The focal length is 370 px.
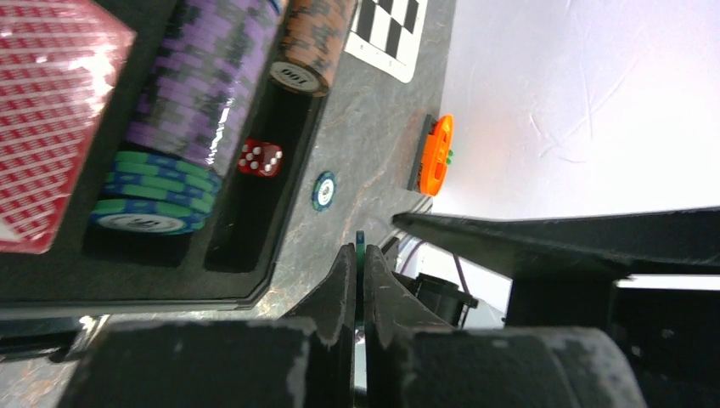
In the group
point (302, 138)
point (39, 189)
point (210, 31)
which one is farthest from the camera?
point (302, 138)

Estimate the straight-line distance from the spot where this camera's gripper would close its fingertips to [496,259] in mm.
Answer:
57

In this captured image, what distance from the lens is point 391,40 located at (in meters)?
0.405

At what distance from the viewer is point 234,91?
0.130 metres

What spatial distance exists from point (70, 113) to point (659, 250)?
180mm

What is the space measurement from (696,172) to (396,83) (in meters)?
0.474

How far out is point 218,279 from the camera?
16.8cm

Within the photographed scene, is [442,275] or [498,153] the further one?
[442,275]

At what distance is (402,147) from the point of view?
0.538 metres

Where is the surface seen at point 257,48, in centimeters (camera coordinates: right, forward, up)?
(-4.0, 13.5, 5.8)

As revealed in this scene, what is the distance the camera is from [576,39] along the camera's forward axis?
55.0cm

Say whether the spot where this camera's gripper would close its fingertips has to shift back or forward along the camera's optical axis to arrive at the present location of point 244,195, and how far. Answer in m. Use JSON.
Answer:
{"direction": "forward", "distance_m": 0.058}

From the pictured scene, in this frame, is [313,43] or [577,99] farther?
[577,99]

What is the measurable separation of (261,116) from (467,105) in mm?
534

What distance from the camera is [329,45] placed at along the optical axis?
0.599ft

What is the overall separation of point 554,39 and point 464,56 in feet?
0.458

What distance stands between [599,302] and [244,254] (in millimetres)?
167

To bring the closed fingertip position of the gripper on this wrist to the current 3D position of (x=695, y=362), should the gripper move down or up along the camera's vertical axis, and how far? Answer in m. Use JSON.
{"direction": "down", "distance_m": 0.034}

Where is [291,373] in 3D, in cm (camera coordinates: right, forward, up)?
(-0.6, 3.1, -1.4)

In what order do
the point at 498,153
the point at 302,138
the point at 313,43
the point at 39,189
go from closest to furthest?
the point at 39,189 < the point at 313,43 < the point at 302,138 < the point at 498,153

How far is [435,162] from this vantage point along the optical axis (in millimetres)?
616

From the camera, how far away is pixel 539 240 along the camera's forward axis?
5.33 inches

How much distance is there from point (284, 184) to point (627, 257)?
159 millimetres

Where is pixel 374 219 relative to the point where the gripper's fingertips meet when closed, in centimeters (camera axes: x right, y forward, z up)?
(1.4, 35.9, -0.1)

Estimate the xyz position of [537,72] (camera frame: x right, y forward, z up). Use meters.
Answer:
(0.278, 0.590, 0.214)

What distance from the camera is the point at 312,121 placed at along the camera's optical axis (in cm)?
21.5

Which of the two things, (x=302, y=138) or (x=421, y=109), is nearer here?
(x=302, y=138)
